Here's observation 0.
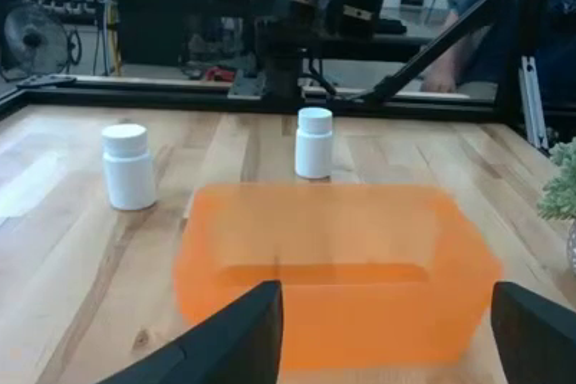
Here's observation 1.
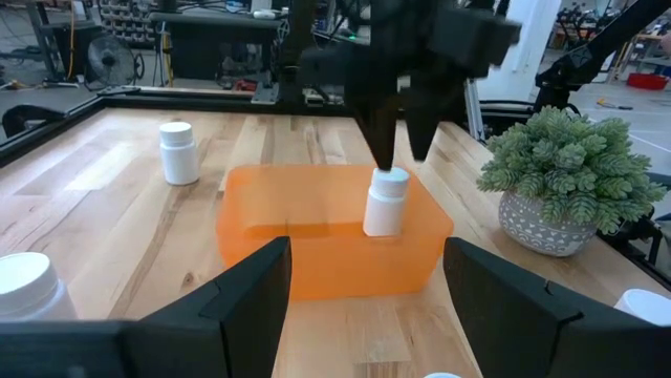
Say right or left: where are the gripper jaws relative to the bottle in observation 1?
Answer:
right
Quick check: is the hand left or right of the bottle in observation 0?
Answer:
right
